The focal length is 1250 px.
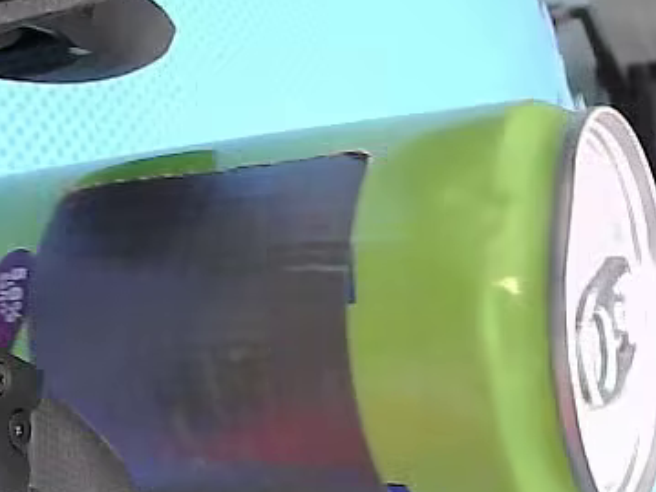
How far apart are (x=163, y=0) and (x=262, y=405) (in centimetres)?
19.3

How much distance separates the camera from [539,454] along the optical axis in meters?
0.140

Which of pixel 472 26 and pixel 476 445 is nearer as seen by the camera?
pixel 476 445

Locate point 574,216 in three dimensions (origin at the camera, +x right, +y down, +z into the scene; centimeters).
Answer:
(2.8, -0.4, 14.0)

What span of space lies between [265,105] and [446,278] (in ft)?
0.751

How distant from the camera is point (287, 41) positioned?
0.376 metres

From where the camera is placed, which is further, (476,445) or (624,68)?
(624,68)

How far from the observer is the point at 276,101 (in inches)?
14.41

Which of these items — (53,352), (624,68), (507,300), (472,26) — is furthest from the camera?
(624,68)

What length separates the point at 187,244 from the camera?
0.157m

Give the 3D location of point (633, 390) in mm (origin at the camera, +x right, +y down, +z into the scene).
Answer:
(40, 18, 157)

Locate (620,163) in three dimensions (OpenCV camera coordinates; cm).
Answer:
(3.9, -1.1, 16.0)

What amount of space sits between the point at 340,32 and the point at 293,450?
272mm

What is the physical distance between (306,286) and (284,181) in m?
0.016

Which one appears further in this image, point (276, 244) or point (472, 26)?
point (472, 26)

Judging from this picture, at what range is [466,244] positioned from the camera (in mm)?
139

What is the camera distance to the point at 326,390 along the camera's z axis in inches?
5.77

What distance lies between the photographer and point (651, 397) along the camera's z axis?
164 mm

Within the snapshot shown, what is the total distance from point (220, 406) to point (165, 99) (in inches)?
6.95

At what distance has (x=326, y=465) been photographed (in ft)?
0.495

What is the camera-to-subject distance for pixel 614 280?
153mm

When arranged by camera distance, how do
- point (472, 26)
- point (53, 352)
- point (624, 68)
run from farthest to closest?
point (624, 68)
point (472, 26)
point (53, 352)

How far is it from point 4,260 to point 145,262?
2.6 centimetres
